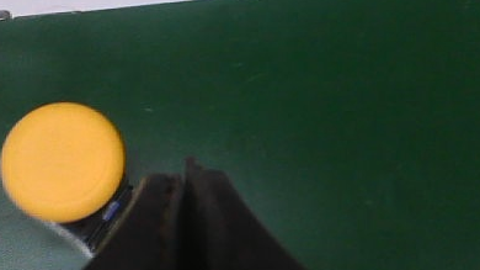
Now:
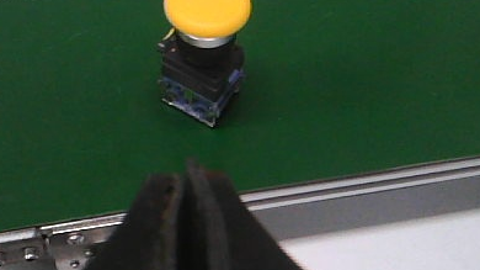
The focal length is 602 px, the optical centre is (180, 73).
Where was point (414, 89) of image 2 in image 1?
[477, 177]
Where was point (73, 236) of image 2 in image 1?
out of view
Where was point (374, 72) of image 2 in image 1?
[432, 150]
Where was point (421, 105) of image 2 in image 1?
out of view
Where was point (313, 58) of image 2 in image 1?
[360, 128]
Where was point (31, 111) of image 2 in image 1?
hidden
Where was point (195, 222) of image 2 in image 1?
on the gripper
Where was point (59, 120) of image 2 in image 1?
hidden
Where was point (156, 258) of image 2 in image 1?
on the gripper
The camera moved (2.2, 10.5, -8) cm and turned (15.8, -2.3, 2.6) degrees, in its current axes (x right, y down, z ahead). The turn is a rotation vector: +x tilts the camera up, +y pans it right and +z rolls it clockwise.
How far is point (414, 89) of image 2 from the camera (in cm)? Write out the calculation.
Match in image 1: (477, 177)
Lens distortion: small
Corrected for the turn = (477, 177) rotated by (-15.8, 2.3, -2.6) degrees = (545, 350)
Disparity in y = 350 - 89 = 261 px
Pixels from centre = 350 - 73 = 277 px
Depth = (focal length * move down - pixels from centre * move ahead) / disparity = (602 * 10.5 - 277 * (-8)) / 261 = (6321 - (-2216)) / 261 = 8537 / 261 = 32.7 cm
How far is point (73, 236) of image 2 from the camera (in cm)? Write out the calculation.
Match in image 1: out of view, so can't triangulate
Depth by eye ~ 28.1 cm
